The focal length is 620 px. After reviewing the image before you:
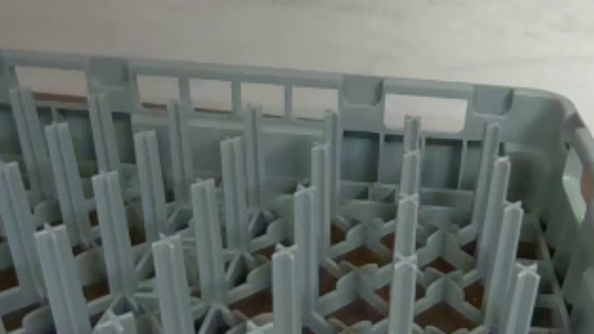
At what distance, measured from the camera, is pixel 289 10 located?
60.8cm

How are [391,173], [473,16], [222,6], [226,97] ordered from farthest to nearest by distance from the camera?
[222,6] > [473,16] > [226,97] > [391,173]

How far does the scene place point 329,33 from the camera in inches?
23.91

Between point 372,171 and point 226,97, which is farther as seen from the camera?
point 226,97

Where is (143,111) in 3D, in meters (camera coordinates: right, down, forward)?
(-0.113, -0.042, 0.494)

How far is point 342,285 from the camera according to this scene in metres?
0.370

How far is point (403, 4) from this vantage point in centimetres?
57.7

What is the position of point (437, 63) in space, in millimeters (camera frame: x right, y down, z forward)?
(138, -101, 593)

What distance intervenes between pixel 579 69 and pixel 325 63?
9.74 inches

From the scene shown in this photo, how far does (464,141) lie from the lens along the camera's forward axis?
45.3cm

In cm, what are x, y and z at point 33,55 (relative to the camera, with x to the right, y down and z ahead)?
(-19.2, -8.2, 49.7)

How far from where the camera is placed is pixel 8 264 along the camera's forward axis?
1.355 feet

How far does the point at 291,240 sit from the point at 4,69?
0.254 metres

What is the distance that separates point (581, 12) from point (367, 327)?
1.239 ft

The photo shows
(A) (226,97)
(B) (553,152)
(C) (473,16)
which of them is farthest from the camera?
(C) (473,16)

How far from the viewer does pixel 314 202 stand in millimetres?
348

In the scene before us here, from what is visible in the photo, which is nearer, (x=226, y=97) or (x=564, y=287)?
(x=564, y=287)

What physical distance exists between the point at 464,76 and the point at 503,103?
16.1 centimetres

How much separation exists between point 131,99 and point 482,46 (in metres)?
0.317

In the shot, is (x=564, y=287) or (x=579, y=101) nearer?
(x=564, y=287)

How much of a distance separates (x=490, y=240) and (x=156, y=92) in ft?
0.929

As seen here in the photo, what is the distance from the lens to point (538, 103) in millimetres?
428

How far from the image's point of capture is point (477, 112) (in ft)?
1.455
